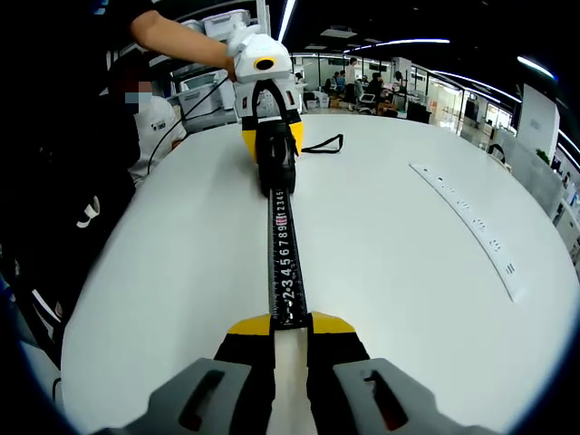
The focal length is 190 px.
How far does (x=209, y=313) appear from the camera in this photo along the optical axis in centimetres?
13.1

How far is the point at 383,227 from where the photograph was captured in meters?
0.190

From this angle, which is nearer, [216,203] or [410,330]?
[410,330]

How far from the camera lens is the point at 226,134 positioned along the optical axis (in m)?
0.499

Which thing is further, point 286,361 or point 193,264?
point 193,264

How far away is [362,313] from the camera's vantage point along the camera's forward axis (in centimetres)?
12.6

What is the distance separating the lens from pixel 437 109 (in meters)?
3.444

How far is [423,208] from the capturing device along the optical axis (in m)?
0.207

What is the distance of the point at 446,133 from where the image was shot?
55.6 centimetres

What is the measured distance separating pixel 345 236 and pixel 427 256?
0.294 ft

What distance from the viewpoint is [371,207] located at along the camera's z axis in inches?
8.44

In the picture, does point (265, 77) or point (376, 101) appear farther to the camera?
point (376, 101)

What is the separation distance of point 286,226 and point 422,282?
0.138 m

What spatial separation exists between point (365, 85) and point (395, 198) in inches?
197.16

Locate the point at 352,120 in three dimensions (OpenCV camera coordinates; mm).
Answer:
(196, -337, 542)

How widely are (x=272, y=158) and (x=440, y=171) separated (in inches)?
12.81

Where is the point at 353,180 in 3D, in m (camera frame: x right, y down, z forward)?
(0.086, -0.061, 0.259)

